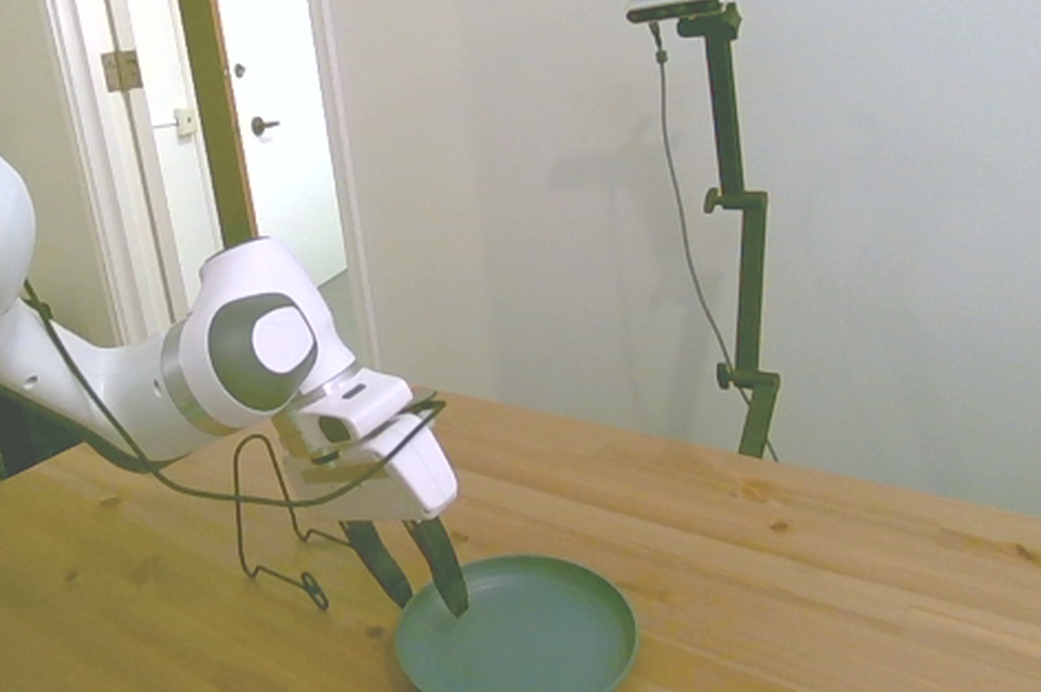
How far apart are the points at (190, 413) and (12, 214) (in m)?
0.200
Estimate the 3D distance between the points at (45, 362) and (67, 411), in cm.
4.3
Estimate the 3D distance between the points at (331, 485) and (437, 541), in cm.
10.8
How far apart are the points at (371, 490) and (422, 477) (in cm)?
6.6
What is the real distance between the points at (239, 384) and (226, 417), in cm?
3.2
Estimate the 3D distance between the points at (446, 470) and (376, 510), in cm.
8.2
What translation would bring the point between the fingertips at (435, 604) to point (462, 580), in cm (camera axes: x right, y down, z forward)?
2.0, -3.5, -3.9
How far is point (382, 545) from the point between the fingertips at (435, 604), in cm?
6.9
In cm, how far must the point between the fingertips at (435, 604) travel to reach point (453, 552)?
7.4
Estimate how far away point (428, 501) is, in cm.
65.0
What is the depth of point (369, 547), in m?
0.768
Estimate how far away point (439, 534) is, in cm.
69.6
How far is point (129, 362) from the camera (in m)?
0.650
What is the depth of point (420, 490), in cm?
64.8
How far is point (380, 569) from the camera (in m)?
0.769
